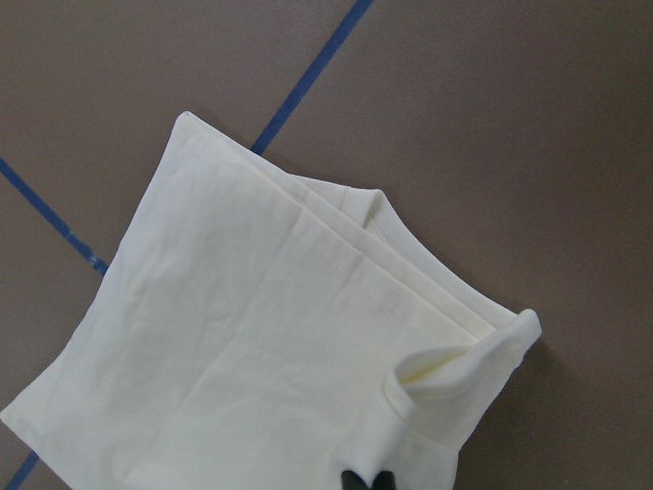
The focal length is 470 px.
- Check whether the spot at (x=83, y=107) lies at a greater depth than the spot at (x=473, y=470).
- Yep.
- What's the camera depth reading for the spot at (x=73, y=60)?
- 40.0 centimetres.
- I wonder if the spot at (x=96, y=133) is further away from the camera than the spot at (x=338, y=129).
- Yep.
